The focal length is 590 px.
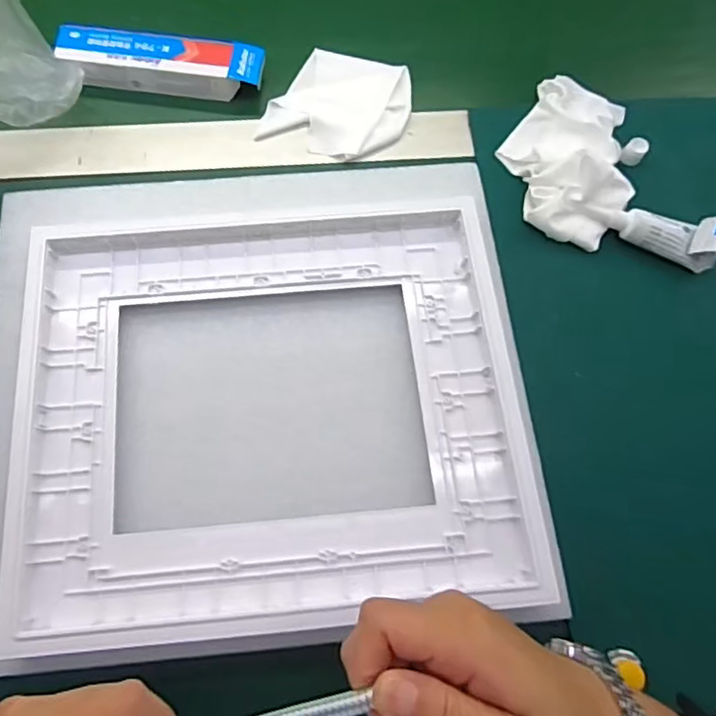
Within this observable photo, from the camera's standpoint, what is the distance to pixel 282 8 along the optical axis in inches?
25.95

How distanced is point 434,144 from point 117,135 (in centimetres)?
26.6

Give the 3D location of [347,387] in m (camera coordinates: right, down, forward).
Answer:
(-0.009, 0.017, 0.416)

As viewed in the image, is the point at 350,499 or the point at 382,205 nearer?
the point at 350,499

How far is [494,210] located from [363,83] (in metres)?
0.161

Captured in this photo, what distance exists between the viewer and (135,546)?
0.366 m

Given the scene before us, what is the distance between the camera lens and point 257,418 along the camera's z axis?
407 mm

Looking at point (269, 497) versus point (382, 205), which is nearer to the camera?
point (269, 497)

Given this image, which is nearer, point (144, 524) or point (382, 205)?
point (144, 524)

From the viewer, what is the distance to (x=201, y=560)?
14.44 inches

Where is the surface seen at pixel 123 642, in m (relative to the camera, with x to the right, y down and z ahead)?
(-0.137, 0.161, 0.348)

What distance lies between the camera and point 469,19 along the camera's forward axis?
26.19 inches

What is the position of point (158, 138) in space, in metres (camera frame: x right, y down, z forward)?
(-0.167, -0.184, 0.461)

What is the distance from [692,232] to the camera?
18.22 inches

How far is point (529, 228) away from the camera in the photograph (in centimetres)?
47.3

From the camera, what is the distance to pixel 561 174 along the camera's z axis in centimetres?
46.0

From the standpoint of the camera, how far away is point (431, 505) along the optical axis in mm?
391

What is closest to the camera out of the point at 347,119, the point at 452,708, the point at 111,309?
the point at 452,708

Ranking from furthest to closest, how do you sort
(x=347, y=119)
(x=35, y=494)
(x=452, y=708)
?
(x=347, y=119) → (x=35, y=494) → (x=452, y=708)

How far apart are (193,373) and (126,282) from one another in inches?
3.23

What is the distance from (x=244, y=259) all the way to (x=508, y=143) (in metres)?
0.242

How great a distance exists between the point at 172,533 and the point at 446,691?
20.3 cm

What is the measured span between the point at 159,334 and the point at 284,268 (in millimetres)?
101
